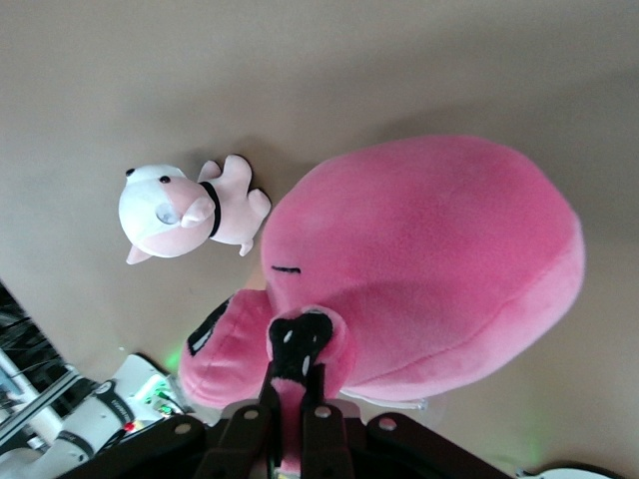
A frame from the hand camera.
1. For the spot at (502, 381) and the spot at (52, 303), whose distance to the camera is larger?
the spot at (52, 303)
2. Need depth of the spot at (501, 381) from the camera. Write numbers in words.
five hundred twenty-two millimetres
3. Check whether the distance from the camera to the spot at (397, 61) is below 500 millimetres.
yes
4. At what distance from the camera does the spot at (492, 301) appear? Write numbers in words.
one hundred seventy-five millimetres
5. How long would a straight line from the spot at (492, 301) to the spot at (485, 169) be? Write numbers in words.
seventy-two millimetres
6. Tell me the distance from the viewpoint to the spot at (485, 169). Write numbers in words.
two hundred four millimetres
